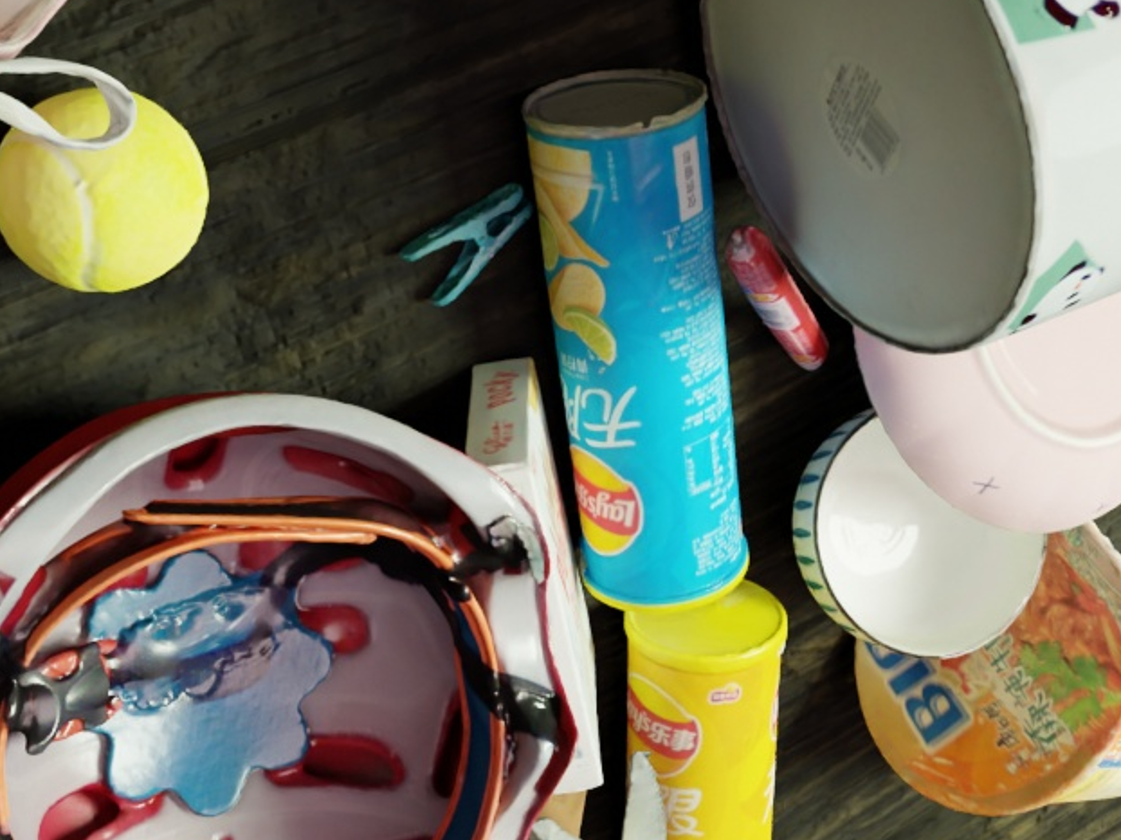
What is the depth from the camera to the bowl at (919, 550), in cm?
75.9
